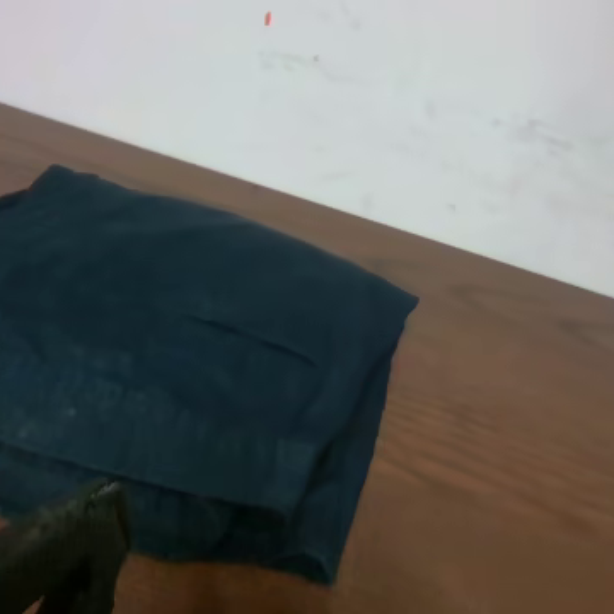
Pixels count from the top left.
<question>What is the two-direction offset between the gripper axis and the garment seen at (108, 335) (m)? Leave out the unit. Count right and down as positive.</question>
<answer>(-0.143, 0.063)</answer>
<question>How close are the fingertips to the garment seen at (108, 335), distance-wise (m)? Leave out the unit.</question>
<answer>0.234</answer>
